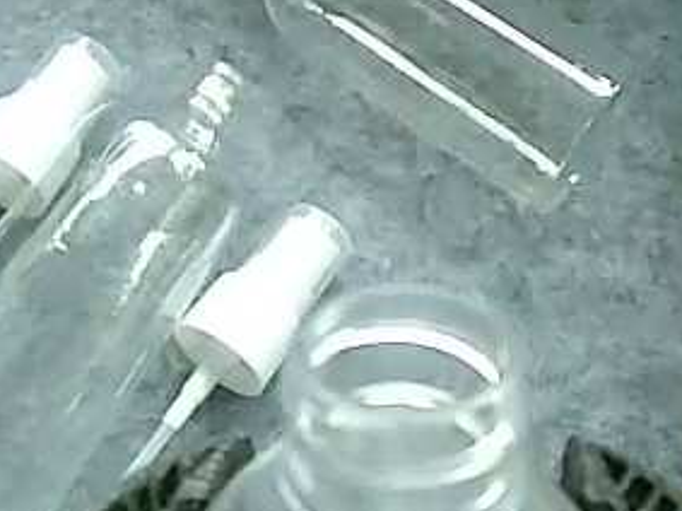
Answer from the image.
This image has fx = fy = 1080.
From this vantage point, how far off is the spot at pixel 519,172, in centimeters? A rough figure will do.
Around 28 cm.
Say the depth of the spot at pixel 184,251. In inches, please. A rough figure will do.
Around 10 in.
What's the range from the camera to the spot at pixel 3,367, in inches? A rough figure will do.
Around 9 in.
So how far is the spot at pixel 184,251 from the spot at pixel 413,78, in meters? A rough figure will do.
Around 0.08 m.
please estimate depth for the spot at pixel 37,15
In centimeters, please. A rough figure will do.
Around 29 cm.
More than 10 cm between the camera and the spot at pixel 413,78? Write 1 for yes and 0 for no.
1
